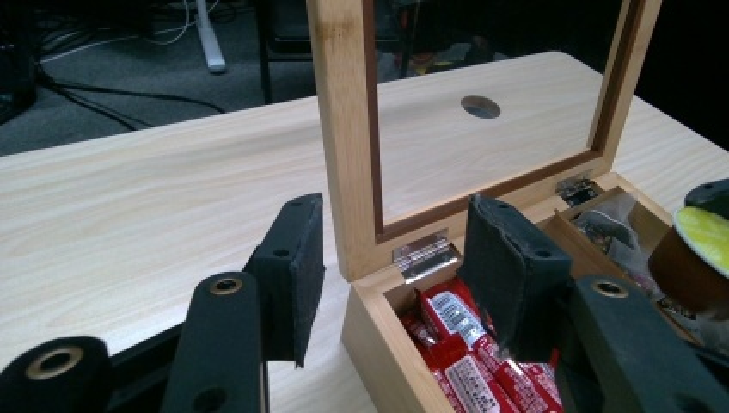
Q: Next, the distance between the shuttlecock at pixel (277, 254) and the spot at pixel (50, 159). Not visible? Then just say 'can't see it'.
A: can't see it
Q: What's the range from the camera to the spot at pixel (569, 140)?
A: It's 254mm away.
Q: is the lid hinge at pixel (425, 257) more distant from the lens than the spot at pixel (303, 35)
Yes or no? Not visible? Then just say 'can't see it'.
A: No.
